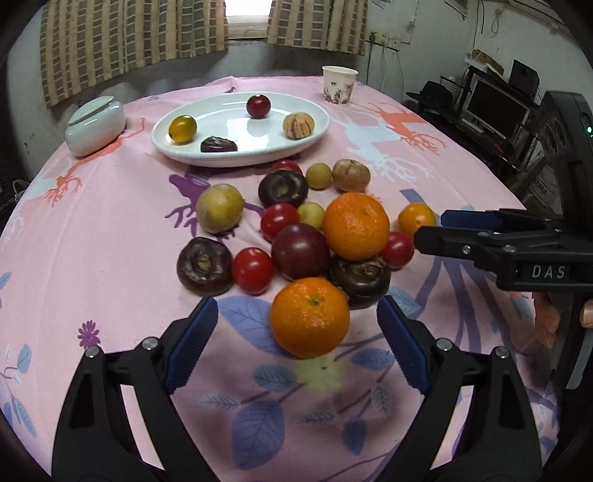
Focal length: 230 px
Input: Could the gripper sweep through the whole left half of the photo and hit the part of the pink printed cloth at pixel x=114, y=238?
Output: Yes.
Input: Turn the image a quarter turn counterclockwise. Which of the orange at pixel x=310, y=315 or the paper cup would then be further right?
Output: The orange.
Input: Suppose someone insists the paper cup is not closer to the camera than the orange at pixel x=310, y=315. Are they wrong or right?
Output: Right.
